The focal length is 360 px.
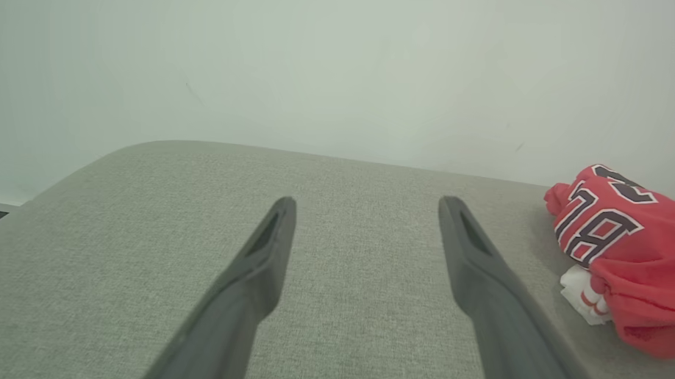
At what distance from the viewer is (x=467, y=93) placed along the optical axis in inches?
22.65

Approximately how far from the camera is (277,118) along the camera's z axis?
24.63 inches

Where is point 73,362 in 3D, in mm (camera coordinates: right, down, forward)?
(-147, 96, 197)

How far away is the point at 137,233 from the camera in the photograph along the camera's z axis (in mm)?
295

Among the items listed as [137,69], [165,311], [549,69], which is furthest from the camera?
[137,69]

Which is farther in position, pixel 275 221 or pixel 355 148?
pixel 355 148

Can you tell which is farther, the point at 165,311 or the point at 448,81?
the point at 448,81

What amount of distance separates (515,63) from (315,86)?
0.327 m

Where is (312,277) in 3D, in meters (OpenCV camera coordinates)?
(-0.017, 0.064, 0.258)

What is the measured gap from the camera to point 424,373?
0.657 ft

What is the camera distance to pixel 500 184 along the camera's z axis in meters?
0.434

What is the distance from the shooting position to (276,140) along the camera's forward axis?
2.107 feet

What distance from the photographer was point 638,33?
0.510m

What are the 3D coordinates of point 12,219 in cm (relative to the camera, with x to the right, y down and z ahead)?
(-28.7, 2.6, 31.9)

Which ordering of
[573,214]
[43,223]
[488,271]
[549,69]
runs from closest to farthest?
[488,271]
[573,214]
[43,223]
[549,69]

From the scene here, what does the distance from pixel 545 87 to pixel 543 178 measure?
6.61 inches

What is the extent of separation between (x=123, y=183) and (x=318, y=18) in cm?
37.0

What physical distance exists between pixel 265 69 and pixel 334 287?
0.449m

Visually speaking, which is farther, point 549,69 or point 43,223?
point 549,69

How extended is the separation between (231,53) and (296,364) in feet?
1.719

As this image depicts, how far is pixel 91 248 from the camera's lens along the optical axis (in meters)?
0.280

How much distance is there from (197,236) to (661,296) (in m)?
0.319

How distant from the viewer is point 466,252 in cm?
8.0
